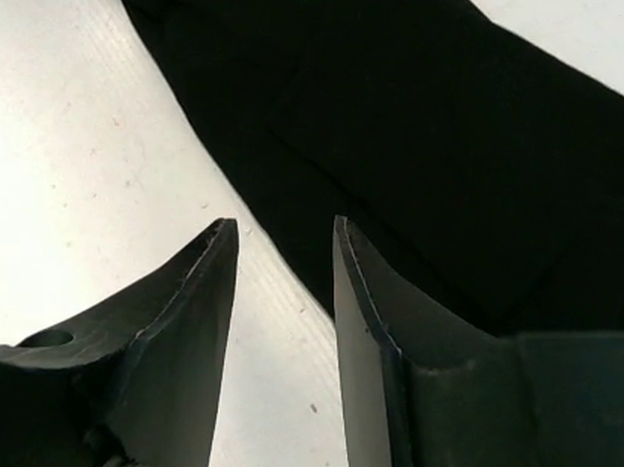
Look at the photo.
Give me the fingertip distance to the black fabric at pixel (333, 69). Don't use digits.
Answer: Two hundred thirteen millimetres.
